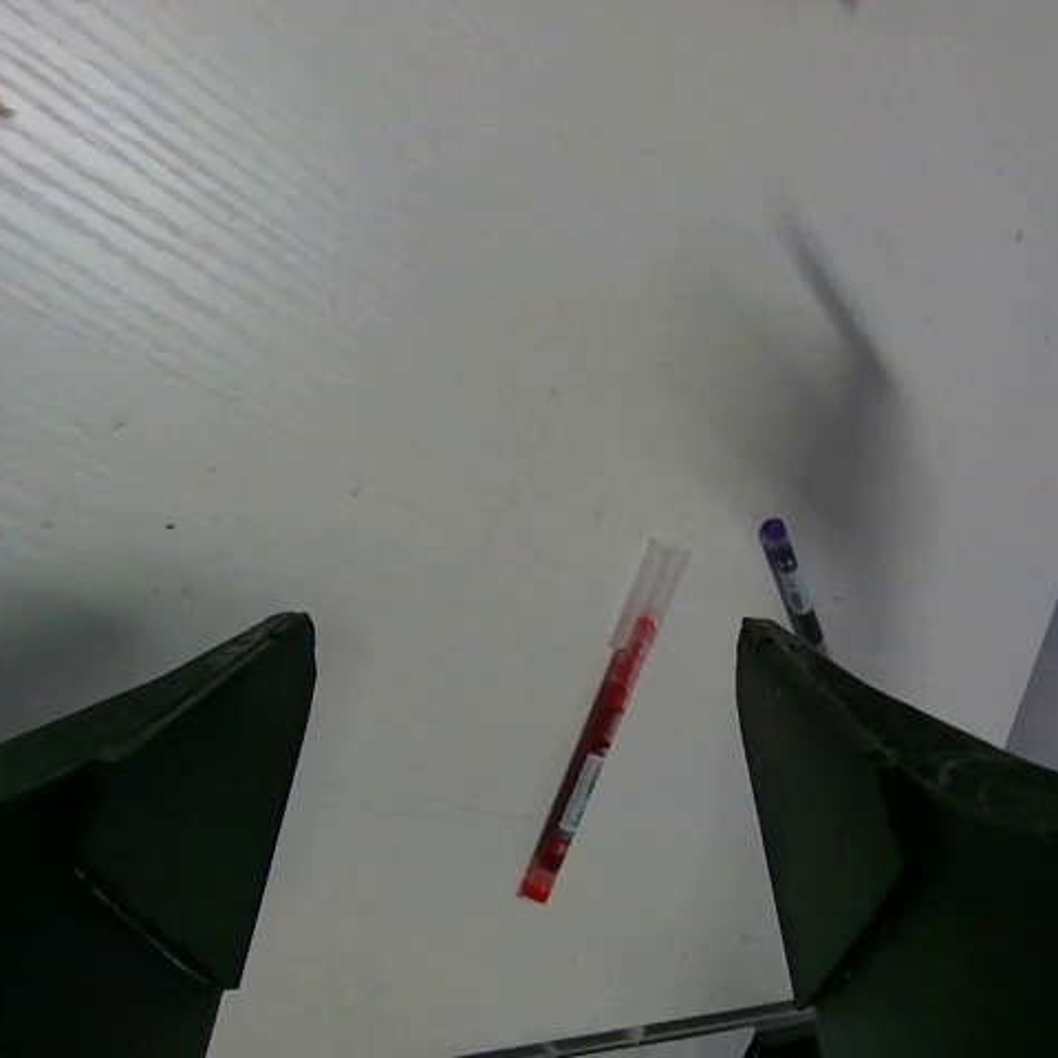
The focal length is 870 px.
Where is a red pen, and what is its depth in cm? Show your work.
Location: (660, 574)
Edge pixels: (532, 897), (670, 546)
Size in the image = sqrt((670 - 532)**2 + (897 - 546)**2) = 377 px
True size ~ 14.0 cm
Distance from the camera = focal length * true size / size in the image = 870 * 14.0 / 377 = 32.3 cm
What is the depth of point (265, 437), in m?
0.21
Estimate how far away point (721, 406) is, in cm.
33.6
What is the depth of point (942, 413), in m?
0.49
